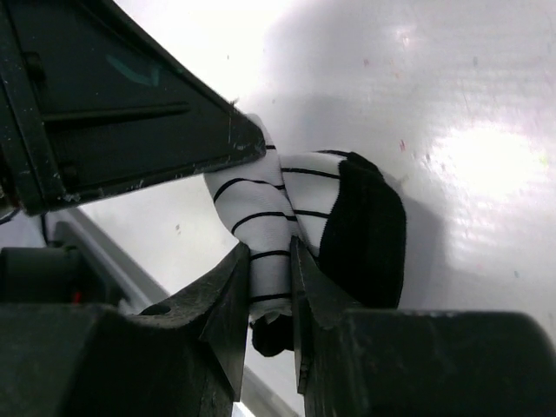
i need the depth for the spot at pixel (318, 51)
1: 17 cm 2: 79 cm 3: 36 cm 4: 8 cm
1
i need the depth for the spot at pixel (273, 246)
1: 13 cm 2: 6 cm 3: 3 cm 4: 29 cm
1
i need the depth for the spot at pixel (515, 348)
1: 21 cm 2: 3 cm 3: 6 cm 4: 11 cm
2
i need the depth for the spot at pixel (78, 22)
1: 10 cm 2: 5 cm
1
